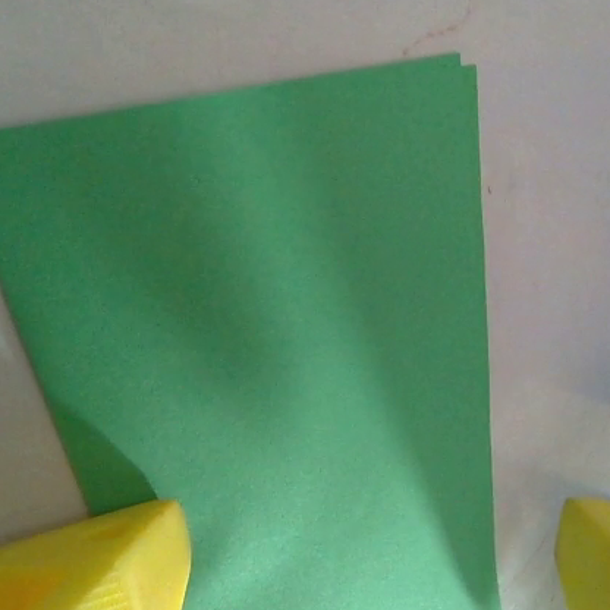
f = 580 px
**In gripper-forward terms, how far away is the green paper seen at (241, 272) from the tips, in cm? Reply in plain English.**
To be level with the green paper seen at (241, 272), the gripper must still advance 1.9 centimetres.

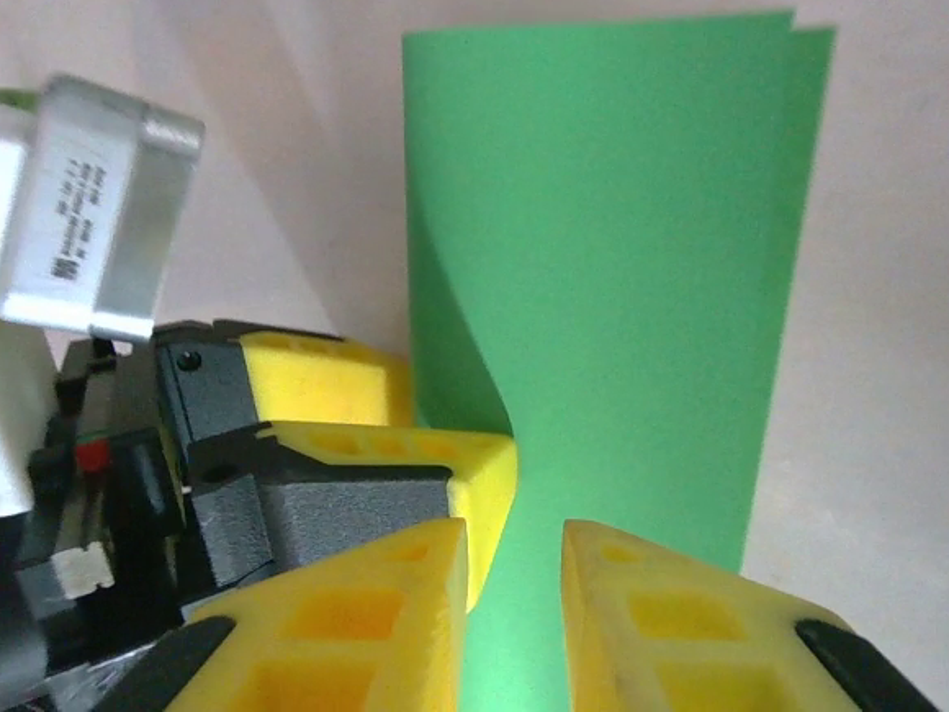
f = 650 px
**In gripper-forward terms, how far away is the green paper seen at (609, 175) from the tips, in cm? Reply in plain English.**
To be level with the green paper seen at (609, 175), the gripper must still advance 7.1 centimetres.

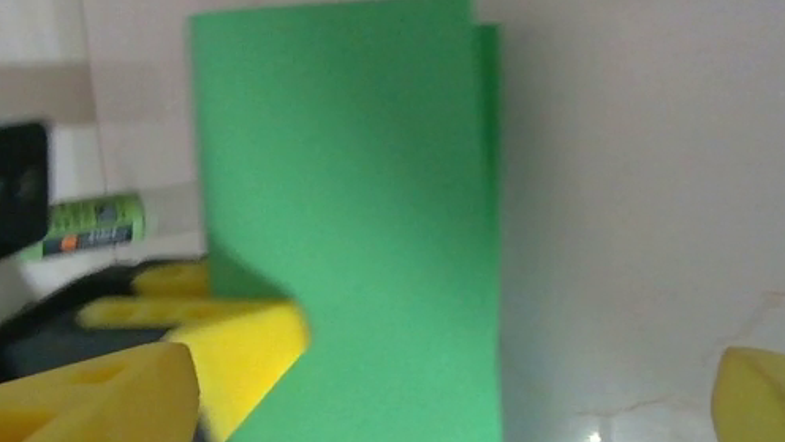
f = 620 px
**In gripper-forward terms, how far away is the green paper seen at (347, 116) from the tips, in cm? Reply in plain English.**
To be level with the green paper seen at (347, 116), the gripper must still advance 9.5 centimetres.

